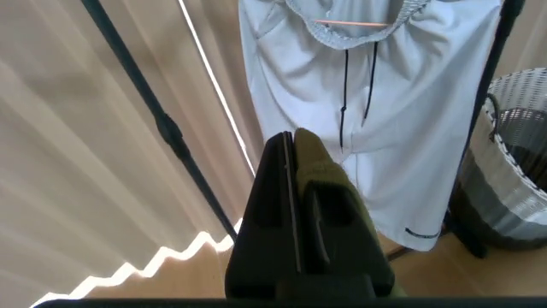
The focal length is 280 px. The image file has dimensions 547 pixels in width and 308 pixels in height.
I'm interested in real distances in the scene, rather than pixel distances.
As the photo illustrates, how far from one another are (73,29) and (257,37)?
34.8 centimetres

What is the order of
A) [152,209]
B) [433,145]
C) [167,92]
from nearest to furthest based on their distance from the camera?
[433,145] < [167,92] < [152,209]

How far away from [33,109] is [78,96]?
99mm

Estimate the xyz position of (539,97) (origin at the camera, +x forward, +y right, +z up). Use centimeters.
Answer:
(82.9, 81.9, 17.2)

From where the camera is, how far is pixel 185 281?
109.9cm

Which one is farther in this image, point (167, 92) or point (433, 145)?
point (167, 92)

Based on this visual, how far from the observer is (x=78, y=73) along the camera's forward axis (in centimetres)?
56.7

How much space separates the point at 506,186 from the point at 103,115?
1.00 metres

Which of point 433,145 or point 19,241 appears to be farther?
point 19,241

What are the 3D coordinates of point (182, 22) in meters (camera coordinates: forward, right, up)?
(0.570, -0.182, 0.272)

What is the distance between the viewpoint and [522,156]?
3.179ft

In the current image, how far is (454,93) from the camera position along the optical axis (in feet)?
1.28

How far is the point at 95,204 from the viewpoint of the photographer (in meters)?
0.84

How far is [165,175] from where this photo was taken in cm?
83.1

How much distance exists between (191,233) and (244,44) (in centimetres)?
77.6

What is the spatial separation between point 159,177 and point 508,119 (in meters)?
1.12

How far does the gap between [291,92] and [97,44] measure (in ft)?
1.33

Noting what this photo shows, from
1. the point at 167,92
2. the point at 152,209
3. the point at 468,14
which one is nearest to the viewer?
the point at 468,14

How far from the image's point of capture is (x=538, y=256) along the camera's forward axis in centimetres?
87.5

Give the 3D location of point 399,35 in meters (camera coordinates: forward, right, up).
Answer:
(0.381, 0.180, 0.164)

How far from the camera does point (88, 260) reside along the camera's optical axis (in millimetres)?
1032

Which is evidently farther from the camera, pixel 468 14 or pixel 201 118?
pixel 201 118

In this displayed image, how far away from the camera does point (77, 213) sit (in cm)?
84.5
